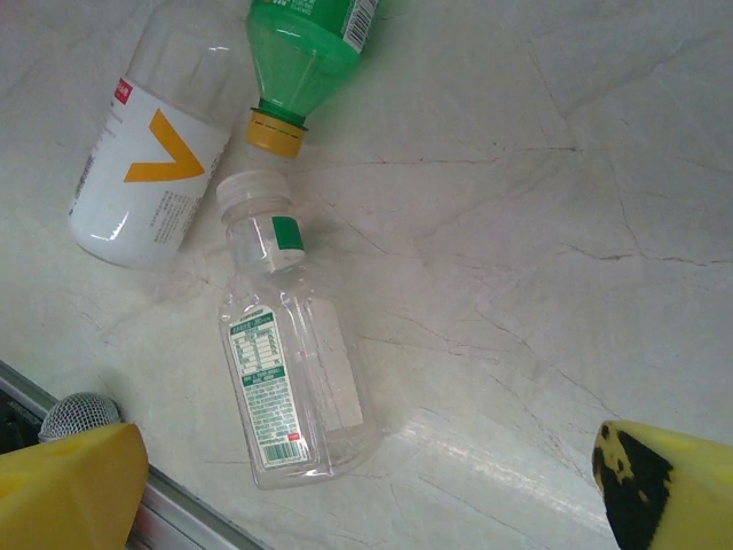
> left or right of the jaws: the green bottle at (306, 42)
Left.
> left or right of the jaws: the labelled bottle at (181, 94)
Left.
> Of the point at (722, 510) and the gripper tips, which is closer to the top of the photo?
The gripper tips.
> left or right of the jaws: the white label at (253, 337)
Left.
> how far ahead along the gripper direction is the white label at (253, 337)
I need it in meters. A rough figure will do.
About 0.11m.
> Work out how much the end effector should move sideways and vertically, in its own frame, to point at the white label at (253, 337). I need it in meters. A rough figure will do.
0.05m left / 0.05m down.
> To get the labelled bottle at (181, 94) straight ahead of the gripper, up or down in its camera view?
Up.
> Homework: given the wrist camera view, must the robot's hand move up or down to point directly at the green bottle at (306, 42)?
Up.
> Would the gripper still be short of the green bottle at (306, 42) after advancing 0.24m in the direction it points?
No.
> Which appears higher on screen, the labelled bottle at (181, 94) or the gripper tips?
The labelled bottle at (181, 94).
